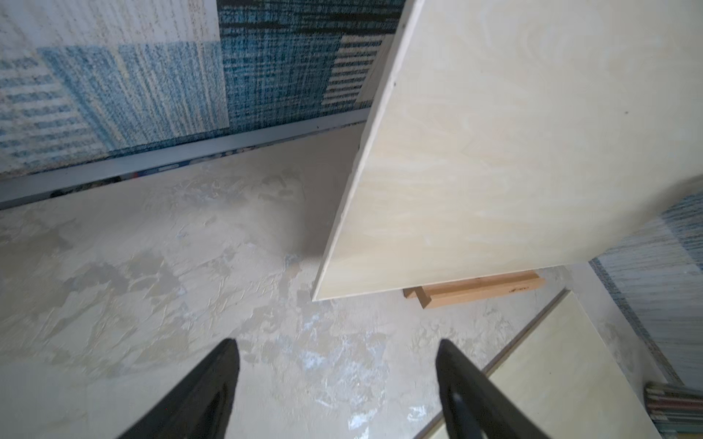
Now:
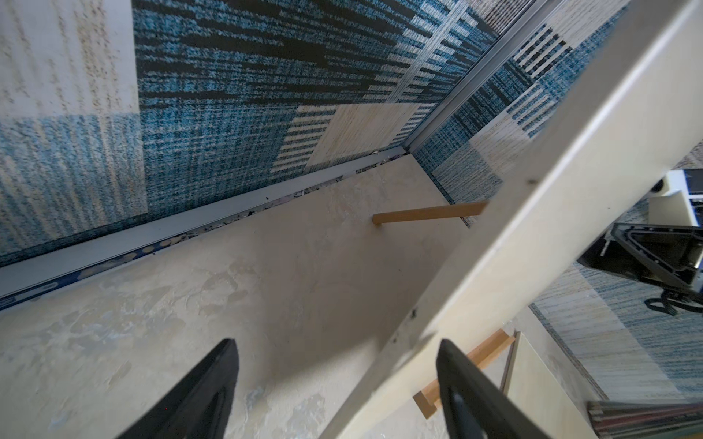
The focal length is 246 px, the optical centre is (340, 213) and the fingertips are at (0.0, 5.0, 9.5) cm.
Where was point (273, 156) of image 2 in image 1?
[323, 88]
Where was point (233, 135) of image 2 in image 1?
[287, 63]
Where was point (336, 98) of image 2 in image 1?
[381, 28]
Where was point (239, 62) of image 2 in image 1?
out of view
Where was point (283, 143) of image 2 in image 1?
[331, 75]
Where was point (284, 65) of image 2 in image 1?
out of view
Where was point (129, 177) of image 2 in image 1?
[216, 94]
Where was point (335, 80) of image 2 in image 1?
[378, 7]
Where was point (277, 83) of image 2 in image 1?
[321, 13]
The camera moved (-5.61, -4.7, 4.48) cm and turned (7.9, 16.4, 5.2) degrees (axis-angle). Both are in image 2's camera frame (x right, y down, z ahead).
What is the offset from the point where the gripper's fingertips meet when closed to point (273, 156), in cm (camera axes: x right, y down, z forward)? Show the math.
Match in image 1: (323, 88)
Lens distortion: small
With the camera's turn undone = (323, 88) rotated by (-7.9, -16.4, -5.2) degrees = (242, 127)
Shift in x = 242 - 273 = -31 px
Pixels from centre = 242 - 340 = -98 px
Depth = (focal length * move right - pixels from centre * move ahead) / shift = (246 * (-5.61) - (-98) * 4.48) / (-31) = (-1380.06 - (-439.04)) / (-31) = -941.02 / (-31) = 30.4 cm
Right of the camera: about -8.2 cm
Down from the camera: about -6.5 cm
Offset = (right, down, depth) - fingertips = (-8.2, -6.5, 30.4) - (0.0, 5.0, 9.5) = (-8.2, -11.5, 20.9) cm
Between the fingers? no
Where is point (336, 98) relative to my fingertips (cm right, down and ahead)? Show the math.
Match in image 1: (381, 28)
Lens distortion: small
With the camera's turn undone = (381, 28) rotated by (-7.9, -16.4, -5.2) degrees = (295, 76)
Shift in x = 295 - 336 = -41 px
Pixels from centre = 295 - 340 = -45 px
Depth = (focal length * move right - pixels from centre * move ahead) / shift = (246 * (-5.61) - (-45) * 4.48) / (-41) = (-1380.06 - (-201.6)) / (-41) = -1178.46 / (-41) = 28.7 cm
Right of the camera: about -0.4 cm
Down from the camera: about -12.5 cm
Offset = (right, down, depth) - fingertips = (-0.4, -12.5, 28.7) - (0.0, 5.0, 9.5) = (-0.4, -17.5, 19.2) cm
Between the fingers? no
